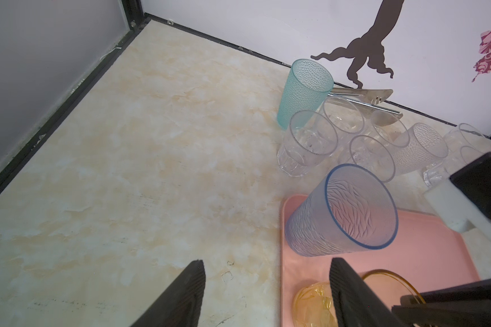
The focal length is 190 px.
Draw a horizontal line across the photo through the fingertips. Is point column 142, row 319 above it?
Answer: no
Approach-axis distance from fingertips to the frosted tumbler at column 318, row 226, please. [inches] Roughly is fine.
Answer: roughly 3 inches
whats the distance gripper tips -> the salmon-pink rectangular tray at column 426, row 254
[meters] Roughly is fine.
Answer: roughly 0.41 meters
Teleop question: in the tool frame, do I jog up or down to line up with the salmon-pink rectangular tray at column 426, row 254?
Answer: down
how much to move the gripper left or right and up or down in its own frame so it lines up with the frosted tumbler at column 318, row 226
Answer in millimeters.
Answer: right by 56 millimeters, down by 57 millimeters
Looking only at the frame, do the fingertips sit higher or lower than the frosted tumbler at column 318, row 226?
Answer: lower
